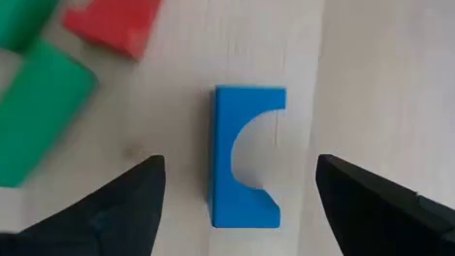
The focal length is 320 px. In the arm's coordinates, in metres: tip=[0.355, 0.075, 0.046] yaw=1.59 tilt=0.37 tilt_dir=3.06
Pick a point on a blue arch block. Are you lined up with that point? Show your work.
Blue arch block: at (223, 156)
Spot straight below the gripper: (232, 164)
Gap right in the picture ≈ -0.004 m
Gap up in the picture ≈ 0.004 m
Picture right, in the arm's axes = (cos(yaw), sin(yaw)) = (cos(1.59), sin(1.59)) = (-0.019, 1.000)
Picture up, in the arm's axes = (-sin(yaw), cos(yaw)) = (-1.000, -0.019)
Move = gap right × picture right + gap up × picture up = -0.004 × (-0.019, 1.000) + 0.004 × (-1.000, -0.019) = (-0.004, -0.004) m
Target = tip + move = (0.355, 0.075) + (-0.004, -0.004) = (0.351, 0.071) m
Length of the move = √((-0.004)² + (-0.004)²) = 0.006 m
Lined up (within 0.02 m)? 0.006 < 0.02, so yes
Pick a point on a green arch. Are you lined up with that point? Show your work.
Green arch: at (6, 0)
Spot straight below the gripper: (232, 164)
Gap right in the picture ≈ -0.089 m
Gap up in the picture ≈ 0.065 m
Picture right, in the arm's axes = (cos(yaw), sin(yaw)) = (cos(1.59), sin(1.59)) = (-0.019, 1.000)
Picture up, in the arm's axes = (-sin(yaw), cos(yaw)) = (-1.000, -0.019)
Move = gap right × picture right + gap up × picture up = -0.089 × (-0.019, 1.000) + 0.065 × (-1.000, -0.019) = (-0.063, -0.090) m
Target = tip + move = (0.355, 0.075) + (-0.063, -0.090) = (0.292, -0.015) m
Length of the move = √((-0.063)² + (-0.090)²) = 0.110 m
Lined up (within 0.02 m)? 0.110 ≥ 0.02, so no
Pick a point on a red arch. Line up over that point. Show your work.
Red arch: at (124, 0)
Spot straight below the gripper: (232, 164)
Gap right in the picture ≈ -0.046 m
Gap up in the picture ≈ 0.070 m
Picture right, in the arm's axes = (cos(yaw), sin(yaw)) = (cos(1.59), sin(1.59)) = (-0.019, 1.000)
Picture up, in the arm's axes = (-sin(yaw), cos(yaw)) = (-1.000, -0.019)
Move = gap right × picture right + gap up × picture up = -0.046 × (-0.019, 1.000) + 0.070 × (-1.000, -0.019) = (-0.069, -0.047) m
Target = tip + move = (0.355, 0.075) + (-0.069, -0.047) = (0.286, 0.028) m
Length of the move = √((-0.069)² + (-0.047)²) = 0.083 m
Lined up already (within 0.02 m)? 0.083 ≥ 0.02, so no
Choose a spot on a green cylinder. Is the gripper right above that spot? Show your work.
Green cylinder: at (26, 126)
Spot straight below the gripper: (232, 164)
Gap right in the picture ≈ -0.084 m
Gap up in the picture ≈ 0.016 m
Picture right, in the arm's axes = (cos(yaw), sin(yaw)) = (cos(1.59), sin(1.59)) = (-0.019, 1.000)
Picture up, in the arm's axes = (-sin(yaw), cos(yaw)) = (-1.000, -0.019)
Move = gap right × picture right + gap up × picture up = -0.084 × (-0.019, 1.000) + 0.016 × (-1.000, -0.019) = (-0.014, -0.084) m
Target = tip + move = (0.355, 0.075) + (-0.014, -0.084) = (0.341, -0.009) m
Length of the move = √((-0.014)² + (-0.084)²) = 0.085 m
Lined up (within 0.02 m)? 0.085 ≥ 0.02, so no
